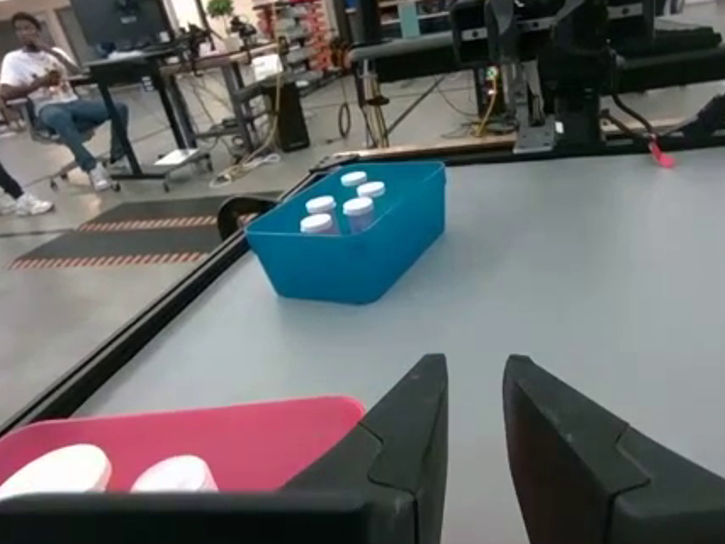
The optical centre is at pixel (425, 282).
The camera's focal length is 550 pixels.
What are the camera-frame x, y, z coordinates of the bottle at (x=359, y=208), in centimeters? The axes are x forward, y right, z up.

(51.6, -6.3, 6.9)

